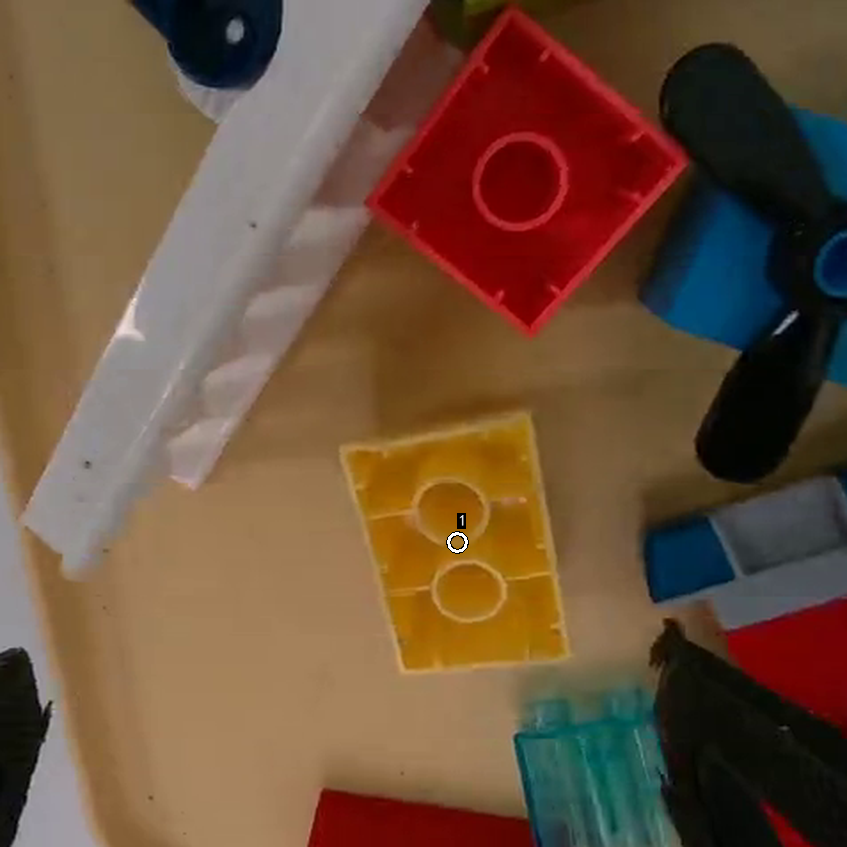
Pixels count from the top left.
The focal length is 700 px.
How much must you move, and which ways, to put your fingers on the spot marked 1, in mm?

right 19; up 3; forward 30

